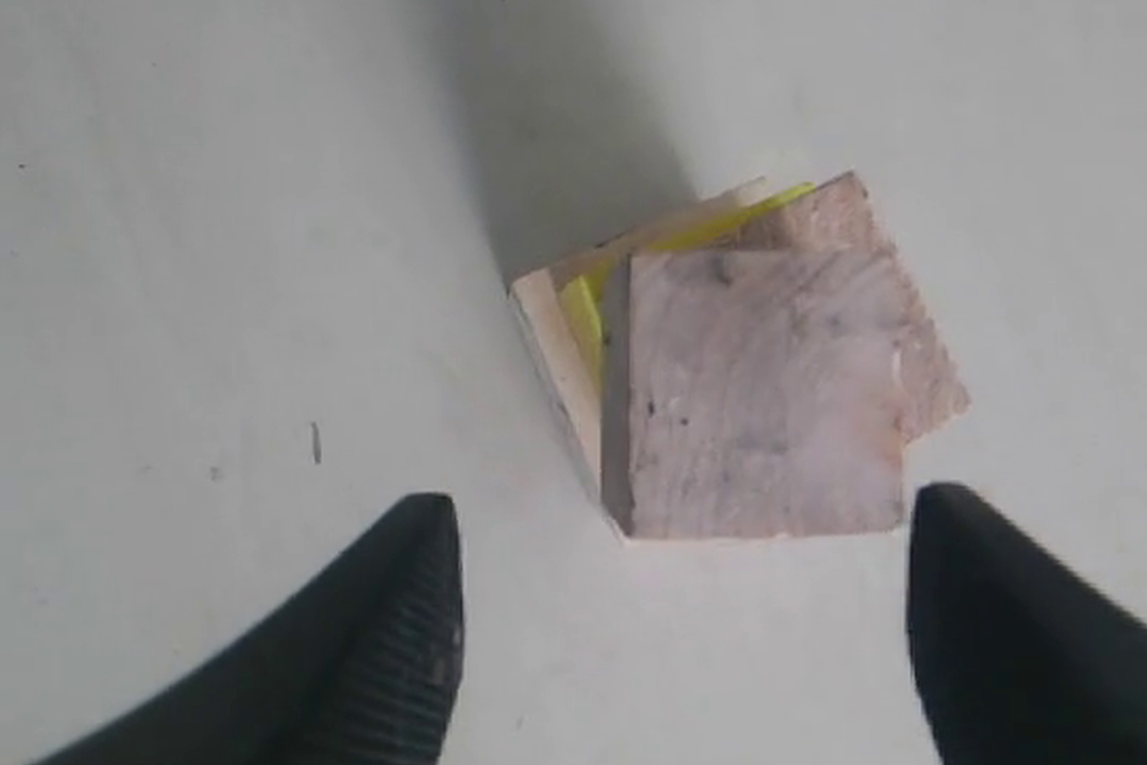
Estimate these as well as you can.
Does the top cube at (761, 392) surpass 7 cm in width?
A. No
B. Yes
A
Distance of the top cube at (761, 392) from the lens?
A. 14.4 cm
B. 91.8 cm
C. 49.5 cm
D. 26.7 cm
A
